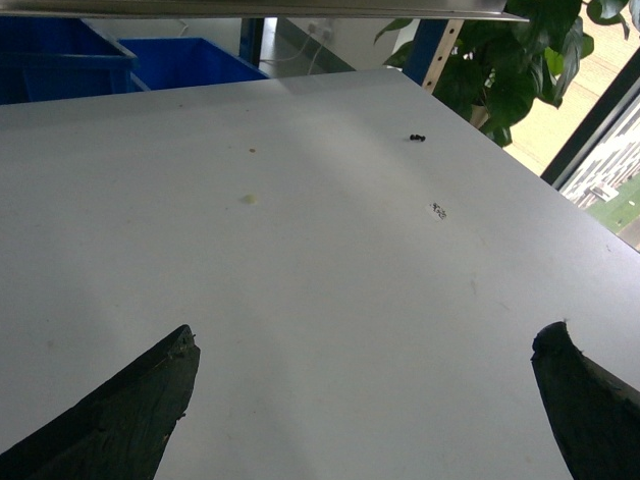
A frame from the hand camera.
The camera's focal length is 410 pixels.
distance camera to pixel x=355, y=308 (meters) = 0.255
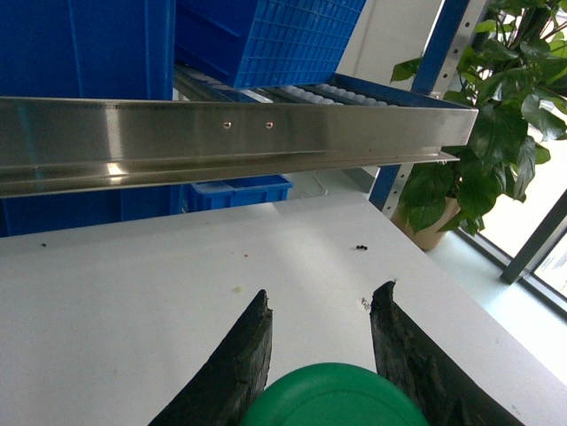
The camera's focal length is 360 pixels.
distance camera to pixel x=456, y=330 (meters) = 0.441
